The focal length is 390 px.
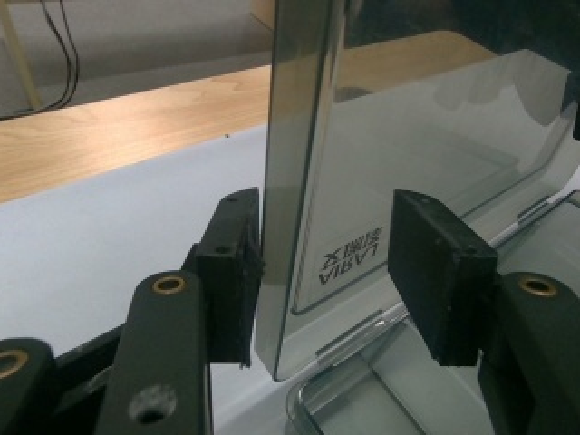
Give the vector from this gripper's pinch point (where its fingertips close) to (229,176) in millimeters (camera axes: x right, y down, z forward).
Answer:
(-45, -26, 124)

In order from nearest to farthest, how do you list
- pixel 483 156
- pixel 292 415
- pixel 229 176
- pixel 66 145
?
pixel 292 415
pixel 483 156
pixel 229 176
pixel 66 145

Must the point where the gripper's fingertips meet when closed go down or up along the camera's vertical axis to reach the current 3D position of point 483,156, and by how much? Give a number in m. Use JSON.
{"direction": "up", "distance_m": 0.026}

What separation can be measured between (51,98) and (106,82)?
199 millimetres

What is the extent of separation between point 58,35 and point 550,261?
183.8cm

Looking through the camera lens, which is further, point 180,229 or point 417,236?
point 180,229

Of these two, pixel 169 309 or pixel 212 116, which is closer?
pixel 169 309

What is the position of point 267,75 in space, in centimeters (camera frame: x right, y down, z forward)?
(-2.1, -13.3, 36.7)

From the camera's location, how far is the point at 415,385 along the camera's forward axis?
16.8cm

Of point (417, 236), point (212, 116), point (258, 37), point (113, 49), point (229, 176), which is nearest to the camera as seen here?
point (417, 236)

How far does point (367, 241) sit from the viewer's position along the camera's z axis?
0.113m

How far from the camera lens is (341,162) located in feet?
0.288

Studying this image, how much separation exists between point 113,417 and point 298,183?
5.4 cm

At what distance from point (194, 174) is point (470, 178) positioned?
0.150 meters

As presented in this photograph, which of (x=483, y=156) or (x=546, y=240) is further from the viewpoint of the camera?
(x=546, y=240)

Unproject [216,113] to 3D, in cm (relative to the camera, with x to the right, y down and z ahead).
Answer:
(-5.9, -8.3, 31.4)

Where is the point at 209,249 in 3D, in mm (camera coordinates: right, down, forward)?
(-16, 6, 77)

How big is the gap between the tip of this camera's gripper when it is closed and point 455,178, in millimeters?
63

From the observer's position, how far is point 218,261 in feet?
0.244

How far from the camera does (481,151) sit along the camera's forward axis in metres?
0.149

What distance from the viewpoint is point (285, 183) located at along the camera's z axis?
86 mm

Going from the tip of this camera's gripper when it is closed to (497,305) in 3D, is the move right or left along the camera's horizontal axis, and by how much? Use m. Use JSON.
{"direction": "right", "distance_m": 0.028}

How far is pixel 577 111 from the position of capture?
0.603 ft

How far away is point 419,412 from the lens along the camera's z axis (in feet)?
0.526

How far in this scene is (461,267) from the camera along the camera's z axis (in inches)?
2.81
